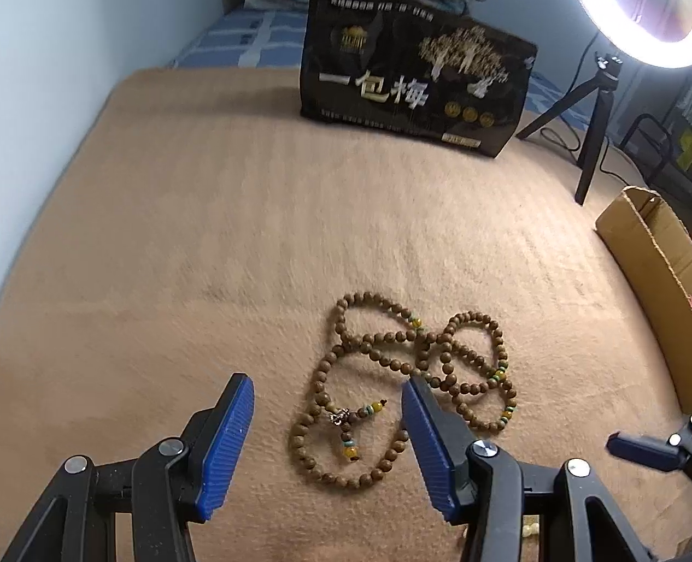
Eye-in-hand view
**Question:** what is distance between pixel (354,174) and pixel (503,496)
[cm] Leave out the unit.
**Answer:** 26.2

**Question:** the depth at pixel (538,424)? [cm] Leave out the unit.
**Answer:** 17.9

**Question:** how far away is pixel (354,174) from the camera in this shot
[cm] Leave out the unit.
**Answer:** 27.8

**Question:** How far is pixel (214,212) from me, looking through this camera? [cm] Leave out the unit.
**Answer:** 22.8

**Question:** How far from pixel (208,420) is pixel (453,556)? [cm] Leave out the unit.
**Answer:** 15.5

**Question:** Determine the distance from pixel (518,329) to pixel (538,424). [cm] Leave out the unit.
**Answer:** 7.0

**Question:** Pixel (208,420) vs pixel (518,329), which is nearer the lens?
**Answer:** pixel (208,420)

